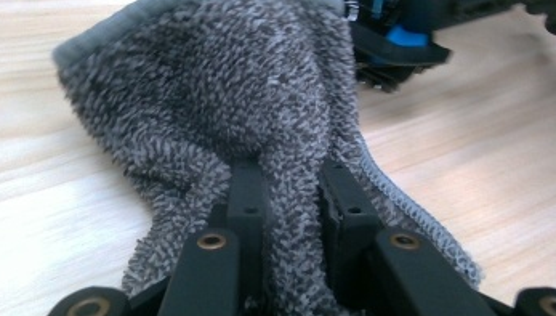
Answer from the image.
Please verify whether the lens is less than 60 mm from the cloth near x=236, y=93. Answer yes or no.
No
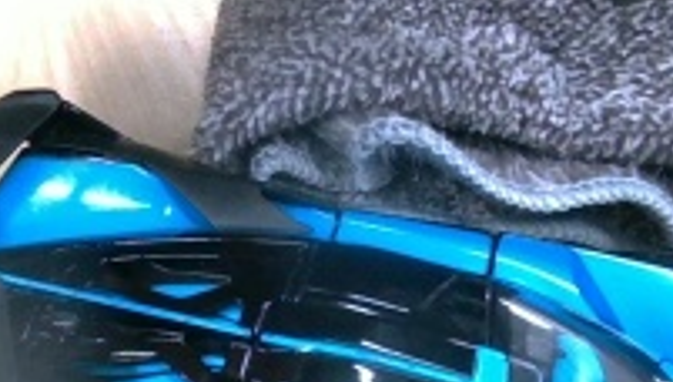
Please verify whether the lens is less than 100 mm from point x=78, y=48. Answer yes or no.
No
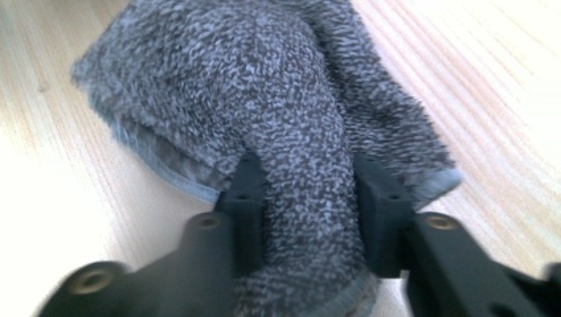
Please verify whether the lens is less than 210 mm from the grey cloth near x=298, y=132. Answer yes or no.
Yes
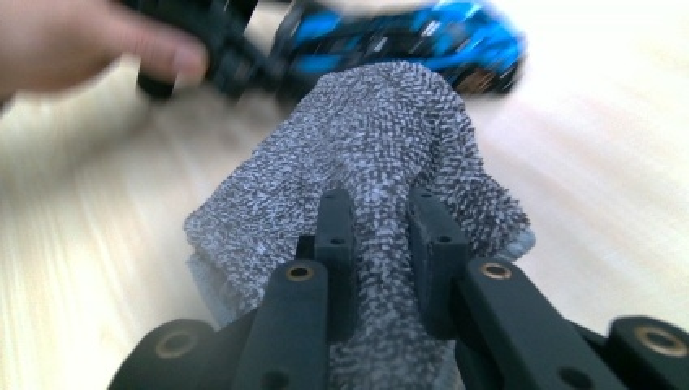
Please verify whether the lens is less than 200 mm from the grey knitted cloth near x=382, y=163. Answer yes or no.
Yes
